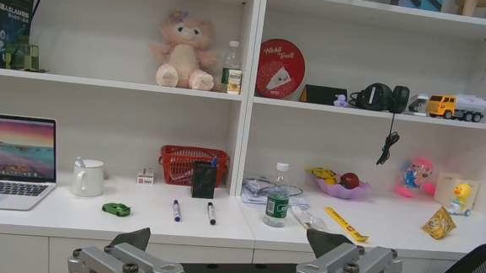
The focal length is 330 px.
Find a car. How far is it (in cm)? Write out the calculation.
Pixel: (115, 208)
Endpoints: (103, 204), (130, 213)
Size in the image = √((130 − 103)² + (213 − 204)²) = 28 px
Real size ≈ 8.0 cm
Distance = focal length × real size / size in the image = 330 × 8.0 / 28 = 94.3 cm
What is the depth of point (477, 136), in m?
1.318
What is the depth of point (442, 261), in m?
0.893
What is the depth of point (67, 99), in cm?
125.7
